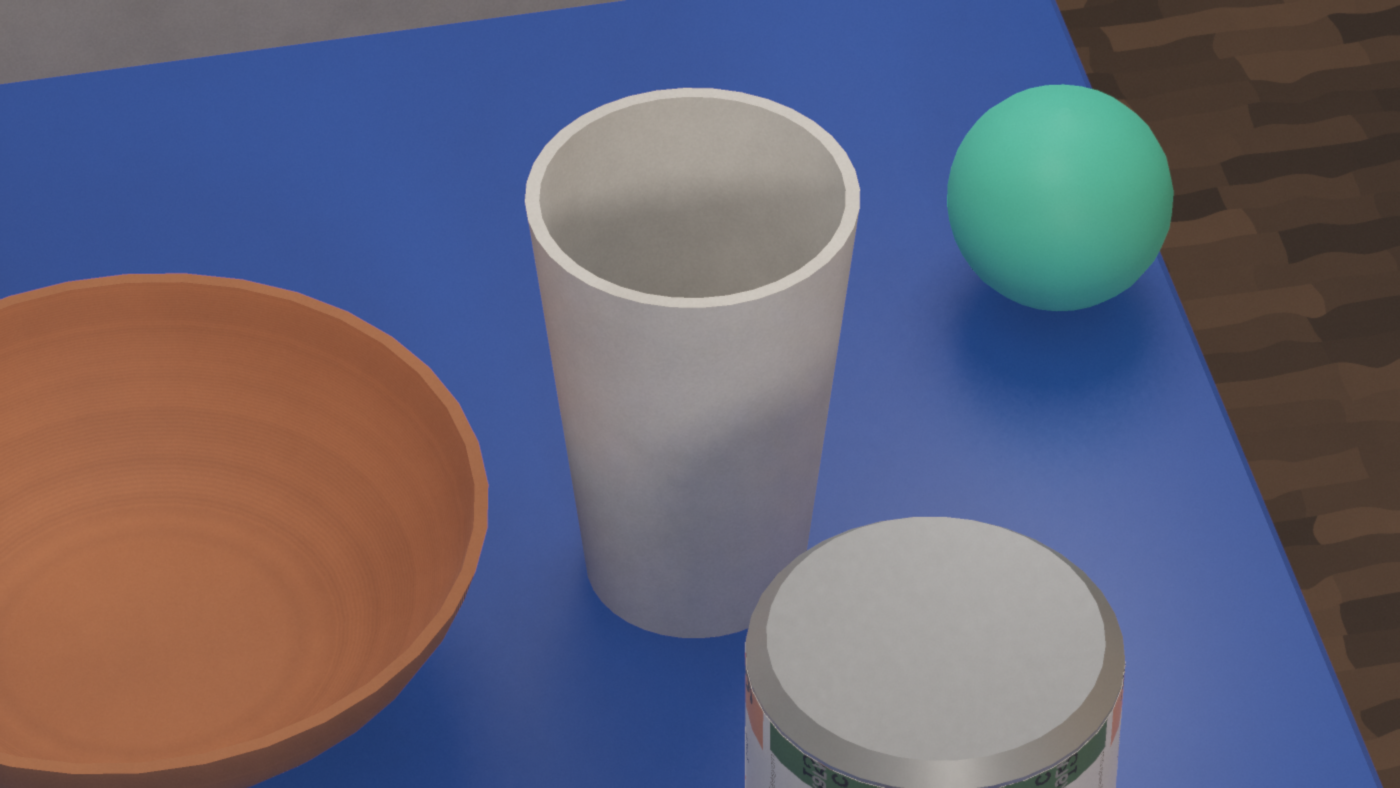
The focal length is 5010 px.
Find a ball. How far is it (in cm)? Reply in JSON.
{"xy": [1060, 197], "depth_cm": 116.8}
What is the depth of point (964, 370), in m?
1.190
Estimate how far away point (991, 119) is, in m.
1.184
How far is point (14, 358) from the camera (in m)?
1.146
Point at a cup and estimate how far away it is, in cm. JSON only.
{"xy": [692, 377], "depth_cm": 106.0}
